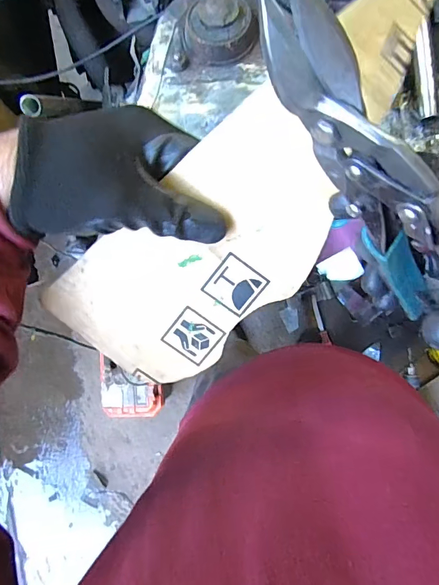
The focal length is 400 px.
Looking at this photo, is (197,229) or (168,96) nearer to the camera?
(197,229)

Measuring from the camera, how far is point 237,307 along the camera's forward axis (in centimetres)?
28.7

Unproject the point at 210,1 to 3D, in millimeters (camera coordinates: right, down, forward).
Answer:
(-9, -289, 398)

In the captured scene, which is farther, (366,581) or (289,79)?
(366,581)

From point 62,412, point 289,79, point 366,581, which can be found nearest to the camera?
point 289,79

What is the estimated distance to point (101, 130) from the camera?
223 mm

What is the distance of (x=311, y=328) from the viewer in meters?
1.384

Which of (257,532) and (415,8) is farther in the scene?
(415,8)

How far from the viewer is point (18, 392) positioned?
153.8 cm

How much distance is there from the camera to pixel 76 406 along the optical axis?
59.96 inches

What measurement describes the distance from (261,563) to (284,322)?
122.0 cm

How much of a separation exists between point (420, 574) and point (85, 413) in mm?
1482

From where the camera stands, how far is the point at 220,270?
0.278m

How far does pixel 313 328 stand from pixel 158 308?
3.783 ft

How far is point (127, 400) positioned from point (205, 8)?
111.6 centimetres

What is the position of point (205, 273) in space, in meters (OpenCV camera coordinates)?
(-0.010, -0.013, 0.278)

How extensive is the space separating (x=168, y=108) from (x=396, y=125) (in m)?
0.235

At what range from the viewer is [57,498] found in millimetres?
1509

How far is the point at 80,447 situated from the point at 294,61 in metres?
1.623

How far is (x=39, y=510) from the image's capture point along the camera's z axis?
151.8 centimetres

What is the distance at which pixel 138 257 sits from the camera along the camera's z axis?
27.8 centimetres

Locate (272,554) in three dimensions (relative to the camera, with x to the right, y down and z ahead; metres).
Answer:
(0.028, 0.138, 0.211)

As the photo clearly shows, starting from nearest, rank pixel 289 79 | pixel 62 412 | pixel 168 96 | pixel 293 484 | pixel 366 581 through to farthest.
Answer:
pixel 289 79, pixel 366 581, pixel 293 484, pixel 168 96, pixel 62 412
